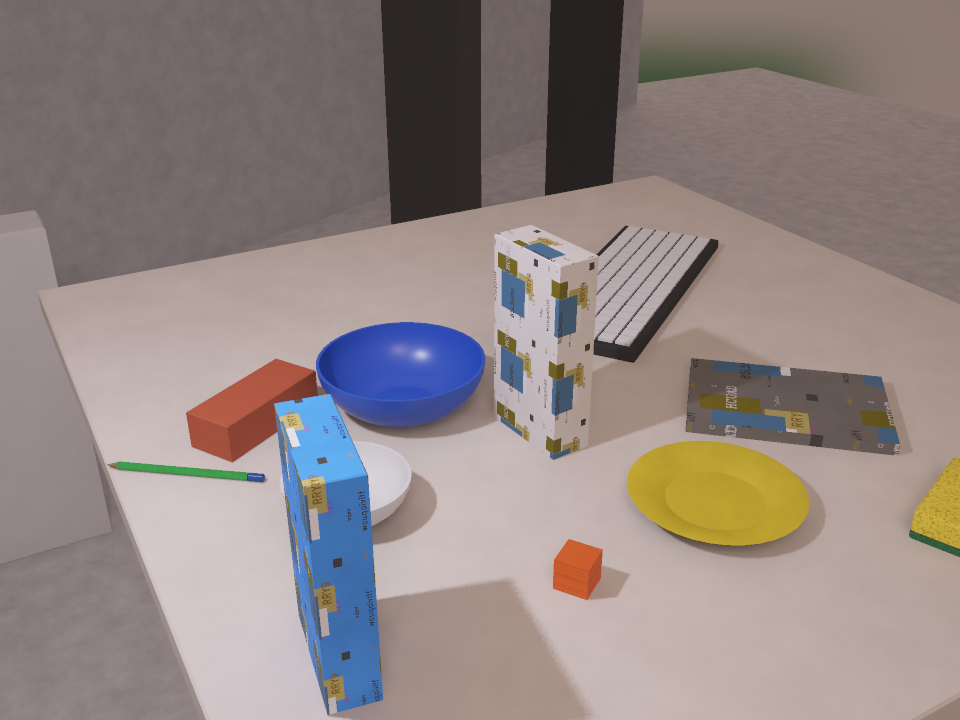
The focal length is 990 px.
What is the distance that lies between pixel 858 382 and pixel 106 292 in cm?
85.9

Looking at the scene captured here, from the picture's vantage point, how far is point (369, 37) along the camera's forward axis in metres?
3.90

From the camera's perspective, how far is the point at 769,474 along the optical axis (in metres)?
0.83

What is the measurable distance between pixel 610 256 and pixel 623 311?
161 mm

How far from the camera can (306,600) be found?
626mm

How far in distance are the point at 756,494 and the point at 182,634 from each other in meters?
0.46

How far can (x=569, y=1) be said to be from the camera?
12.162ft

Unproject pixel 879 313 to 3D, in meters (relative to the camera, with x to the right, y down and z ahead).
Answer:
(0.460, -0.053, 1.136)

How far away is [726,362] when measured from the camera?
1007 millimetres

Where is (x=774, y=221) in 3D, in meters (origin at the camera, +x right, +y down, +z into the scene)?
(1.175, -0.553, 3.942)

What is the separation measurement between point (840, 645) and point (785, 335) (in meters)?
0.48

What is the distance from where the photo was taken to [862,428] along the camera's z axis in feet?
2.93

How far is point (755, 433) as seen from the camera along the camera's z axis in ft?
2.94

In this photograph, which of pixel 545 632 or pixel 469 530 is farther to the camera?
pixel 469 530

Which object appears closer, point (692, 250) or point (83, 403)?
point (83, 403)

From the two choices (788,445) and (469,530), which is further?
(788,445)

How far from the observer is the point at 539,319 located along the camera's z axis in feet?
2.72
